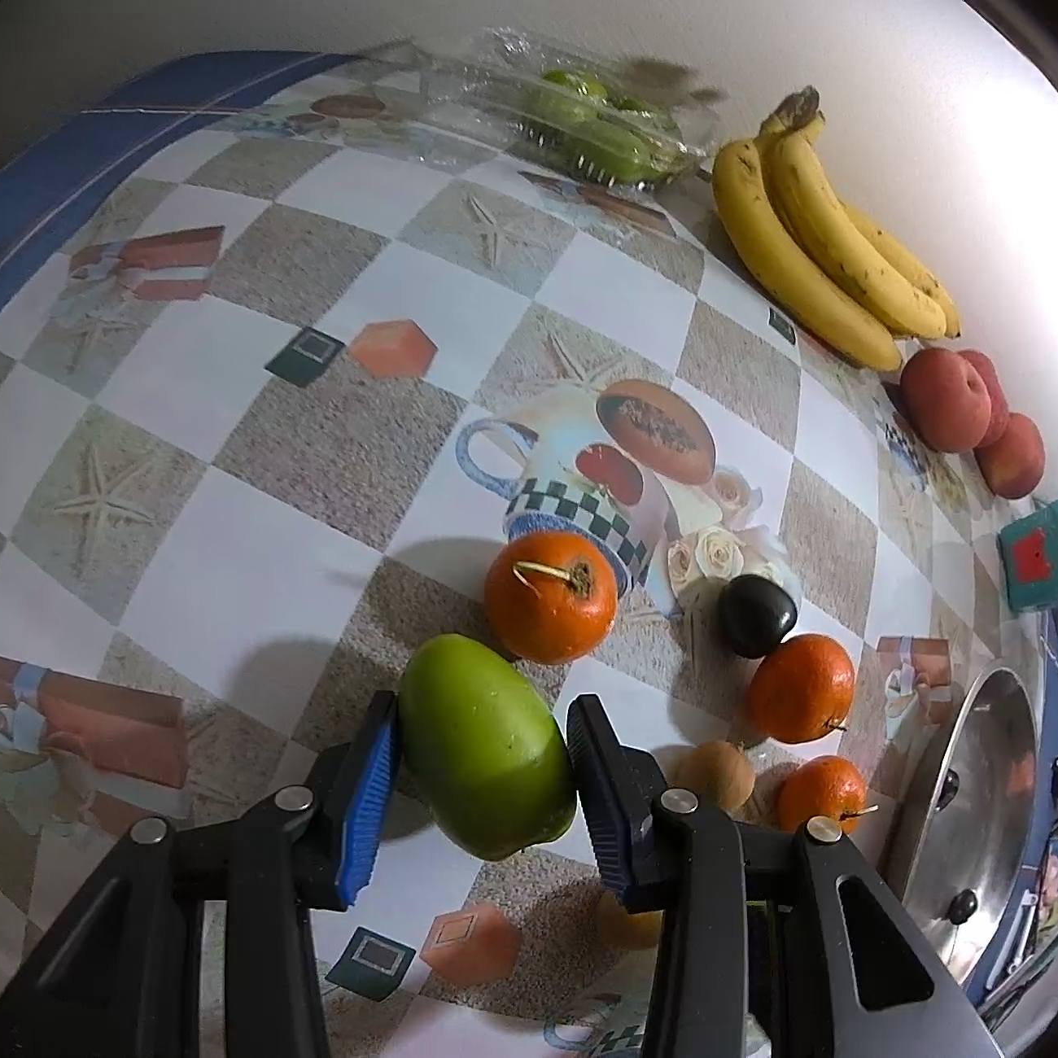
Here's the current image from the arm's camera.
- viewer distance to the orange at pixel x=803, y=684: 13.1 centimetres
- the big green fruit at pixel x=487, y=758 width estimate: 3.2 centimetres
